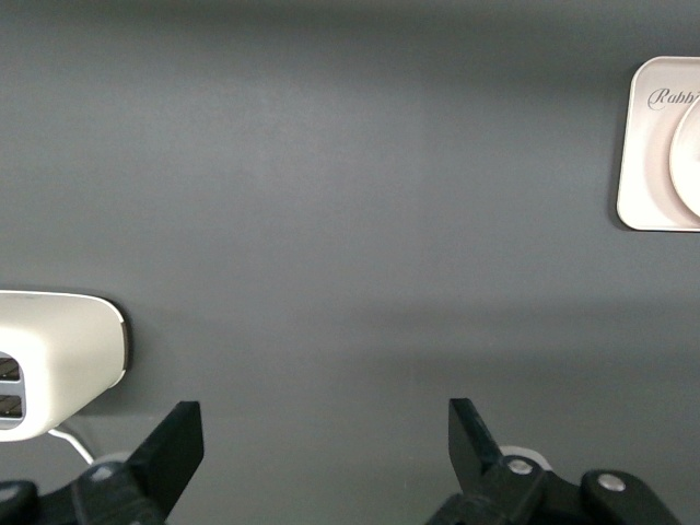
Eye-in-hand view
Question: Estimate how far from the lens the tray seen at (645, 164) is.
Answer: 56.5 centimeters

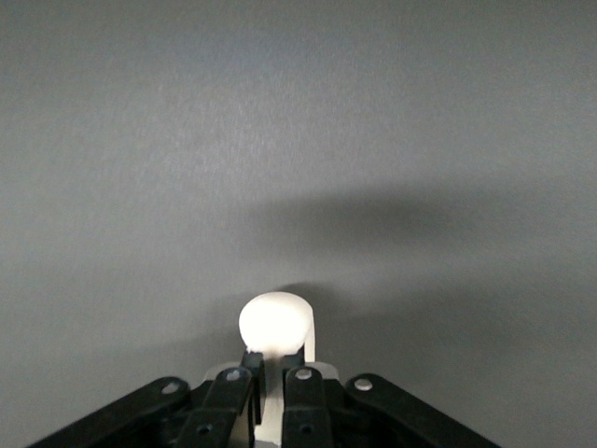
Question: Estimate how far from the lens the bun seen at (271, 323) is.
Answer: 14.3 centimeters

